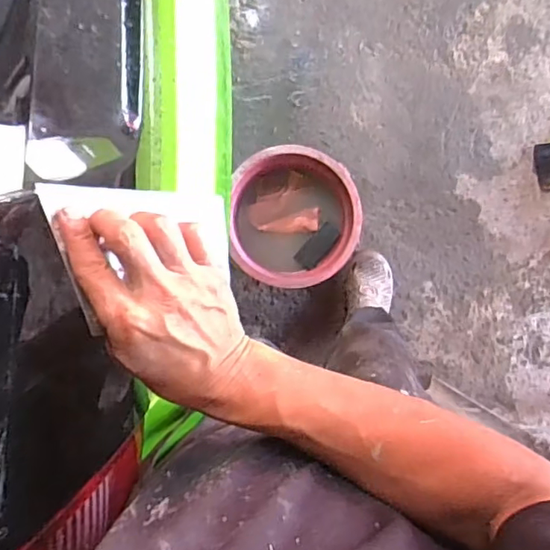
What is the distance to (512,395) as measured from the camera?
133.5 cm

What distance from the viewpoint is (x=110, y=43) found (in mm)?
507

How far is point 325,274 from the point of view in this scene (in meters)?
1.10

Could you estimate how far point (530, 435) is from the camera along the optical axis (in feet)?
2.92

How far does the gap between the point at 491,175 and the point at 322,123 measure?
44.7cm

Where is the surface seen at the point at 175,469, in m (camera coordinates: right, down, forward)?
(-0.069, 0.136, 0.392)

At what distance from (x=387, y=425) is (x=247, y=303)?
3.225 ft

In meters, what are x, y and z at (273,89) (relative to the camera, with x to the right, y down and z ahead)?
(-0.002, -0.450, 1.317)

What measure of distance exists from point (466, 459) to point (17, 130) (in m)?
0.33

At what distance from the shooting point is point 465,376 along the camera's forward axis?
52.96 inches

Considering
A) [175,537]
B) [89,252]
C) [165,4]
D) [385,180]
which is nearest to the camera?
[175,537]

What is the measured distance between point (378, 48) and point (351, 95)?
0.13 metres

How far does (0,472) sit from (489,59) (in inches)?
54.79

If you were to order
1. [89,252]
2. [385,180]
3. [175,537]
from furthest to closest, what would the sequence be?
[385,180] → [89,252] → [175,537]

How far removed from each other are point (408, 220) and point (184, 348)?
1070 mm

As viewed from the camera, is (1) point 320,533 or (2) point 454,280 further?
(2) point 454,280

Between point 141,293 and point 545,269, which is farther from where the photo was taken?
point 545,269

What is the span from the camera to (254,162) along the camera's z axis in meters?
1.10

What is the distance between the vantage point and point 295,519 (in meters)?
0.32

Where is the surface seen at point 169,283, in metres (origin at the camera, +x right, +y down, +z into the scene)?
(-0.063, 0.005, 0.336)

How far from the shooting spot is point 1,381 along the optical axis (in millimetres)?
329

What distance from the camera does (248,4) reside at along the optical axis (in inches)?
51.67

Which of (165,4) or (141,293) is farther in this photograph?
(165,4)
